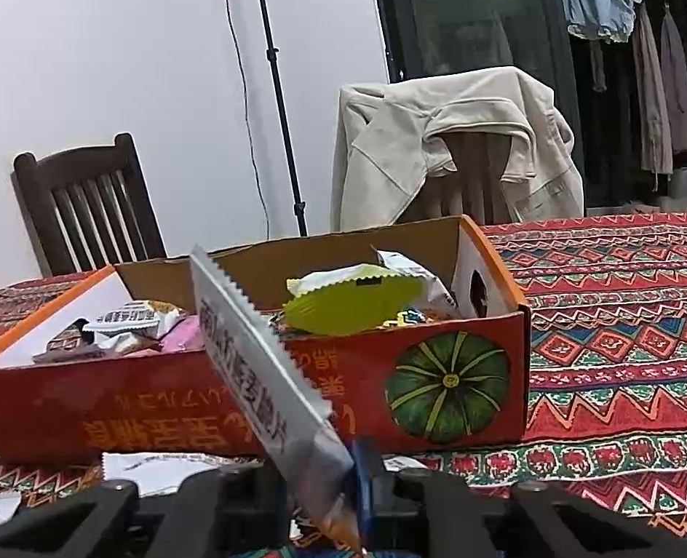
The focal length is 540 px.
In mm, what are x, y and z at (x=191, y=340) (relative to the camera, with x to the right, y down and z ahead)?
(-119, 48, 412)

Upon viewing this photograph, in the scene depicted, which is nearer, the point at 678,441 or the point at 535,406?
the point at 678,441

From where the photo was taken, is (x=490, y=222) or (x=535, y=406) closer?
(x=535, y=406)

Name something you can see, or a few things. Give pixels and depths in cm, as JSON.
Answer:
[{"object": "silver packet", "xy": [263, 368], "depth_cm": 11.0}]

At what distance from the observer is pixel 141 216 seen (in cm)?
125.2

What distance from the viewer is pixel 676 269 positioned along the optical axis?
17.49 inches

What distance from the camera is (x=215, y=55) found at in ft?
5.542

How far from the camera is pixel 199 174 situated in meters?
1.582

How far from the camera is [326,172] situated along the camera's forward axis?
191.7 centimetres

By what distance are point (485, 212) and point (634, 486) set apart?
1049mm

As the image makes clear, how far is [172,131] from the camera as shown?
1460mm

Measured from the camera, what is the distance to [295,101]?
184.4 cm

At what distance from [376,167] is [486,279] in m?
0.897

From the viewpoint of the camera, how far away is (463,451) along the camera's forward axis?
0.255 metres

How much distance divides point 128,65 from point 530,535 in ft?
4.830

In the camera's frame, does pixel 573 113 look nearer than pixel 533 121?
No

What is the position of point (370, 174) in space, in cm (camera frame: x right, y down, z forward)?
(6.1, -23.3, 118.9)

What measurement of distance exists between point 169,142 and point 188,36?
1.346ft
